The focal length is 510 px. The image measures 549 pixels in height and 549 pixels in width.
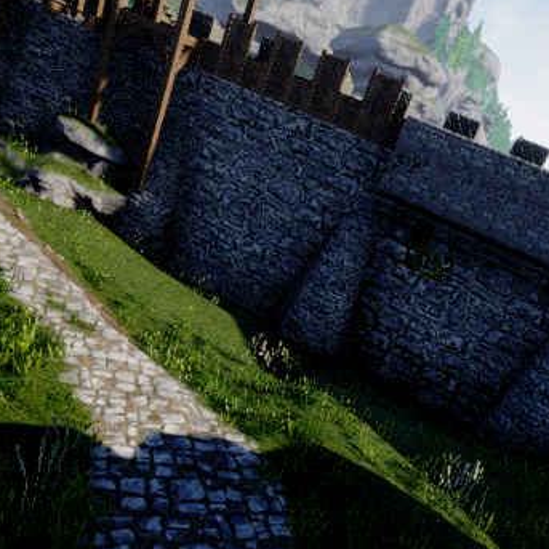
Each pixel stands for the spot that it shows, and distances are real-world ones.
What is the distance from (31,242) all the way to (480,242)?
13.2 m

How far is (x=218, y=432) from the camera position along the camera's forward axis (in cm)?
917

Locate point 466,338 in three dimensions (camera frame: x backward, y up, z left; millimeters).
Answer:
(-17209, -2240, -6757)

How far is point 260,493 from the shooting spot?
7842mm

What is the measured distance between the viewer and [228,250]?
21.1m

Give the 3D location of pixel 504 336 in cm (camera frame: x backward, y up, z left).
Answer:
(-1661, -212, -788)

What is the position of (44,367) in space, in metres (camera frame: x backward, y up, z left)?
(-9.24, -1.60, 3.89)

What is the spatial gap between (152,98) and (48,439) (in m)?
16.9

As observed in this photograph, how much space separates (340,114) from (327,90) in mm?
961

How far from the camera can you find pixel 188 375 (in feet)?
37.3

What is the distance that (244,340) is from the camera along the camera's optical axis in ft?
57.2

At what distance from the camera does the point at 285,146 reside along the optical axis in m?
19.3

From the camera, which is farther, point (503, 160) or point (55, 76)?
point (55, 76)

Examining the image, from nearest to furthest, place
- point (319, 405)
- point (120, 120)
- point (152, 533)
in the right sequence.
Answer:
point (152, 533), point (319, 405), point (120, 120)

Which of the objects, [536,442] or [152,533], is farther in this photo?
[536,442]

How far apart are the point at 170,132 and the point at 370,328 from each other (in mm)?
11066

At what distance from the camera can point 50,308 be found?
1117 centimetres

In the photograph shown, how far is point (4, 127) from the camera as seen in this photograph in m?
22.6

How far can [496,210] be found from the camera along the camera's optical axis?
15776mm

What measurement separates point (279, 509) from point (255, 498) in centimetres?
41

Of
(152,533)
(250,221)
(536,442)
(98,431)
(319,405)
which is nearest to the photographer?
(152,533)

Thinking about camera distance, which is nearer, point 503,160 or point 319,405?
point 319,405

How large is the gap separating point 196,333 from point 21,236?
5.17 metres
